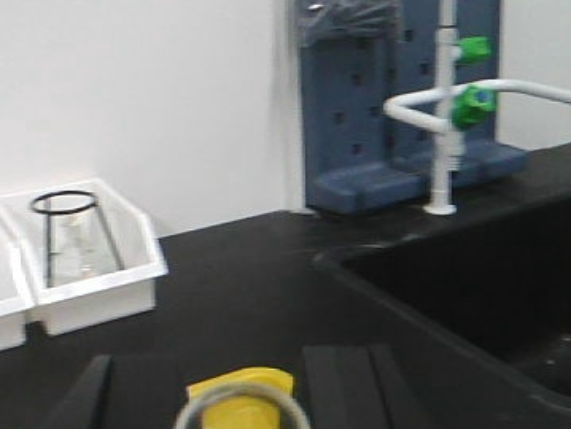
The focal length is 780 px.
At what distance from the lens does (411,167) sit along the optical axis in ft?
4.292

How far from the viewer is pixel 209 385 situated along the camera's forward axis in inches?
29.31

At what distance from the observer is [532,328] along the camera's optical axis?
1351 millimetres

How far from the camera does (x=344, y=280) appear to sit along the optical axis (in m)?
1.028

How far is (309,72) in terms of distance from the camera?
47.35 inches

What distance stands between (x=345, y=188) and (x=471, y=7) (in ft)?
1.278

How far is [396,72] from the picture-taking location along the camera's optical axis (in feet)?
4.239

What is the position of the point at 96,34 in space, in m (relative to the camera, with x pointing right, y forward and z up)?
(-0.253, 1.042, 0.242)

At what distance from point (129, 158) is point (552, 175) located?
0.745m

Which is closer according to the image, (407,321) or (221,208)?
(407,321)

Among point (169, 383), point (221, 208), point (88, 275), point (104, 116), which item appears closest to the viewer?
point (169, 383)

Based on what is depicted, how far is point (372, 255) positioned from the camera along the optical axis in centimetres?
111.7

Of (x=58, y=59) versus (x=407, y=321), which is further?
(x=58, y=59)

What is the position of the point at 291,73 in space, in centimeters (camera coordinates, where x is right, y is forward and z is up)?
(1.0, 121.5, 21.8)

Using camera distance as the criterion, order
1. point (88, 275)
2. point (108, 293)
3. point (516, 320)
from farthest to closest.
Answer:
1. point (516, 320)
2. point (88, 275)
3. point (108, 293)

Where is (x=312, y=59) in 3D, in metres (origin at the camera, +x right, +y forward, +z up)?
(0.041, 1.199, 0.236)

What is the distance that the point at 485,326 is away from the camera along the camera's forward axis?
50.75 inches

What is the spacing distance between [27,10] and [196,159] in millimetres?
325

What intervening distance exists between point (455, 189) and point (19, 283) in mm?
761

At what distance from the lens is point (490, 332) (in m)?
1.298

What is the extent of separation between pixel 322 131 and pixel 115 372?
1151mm

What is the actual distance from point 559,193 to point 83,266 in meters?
0.789

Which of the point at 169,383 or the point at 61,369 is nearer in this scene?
the point at 169,383
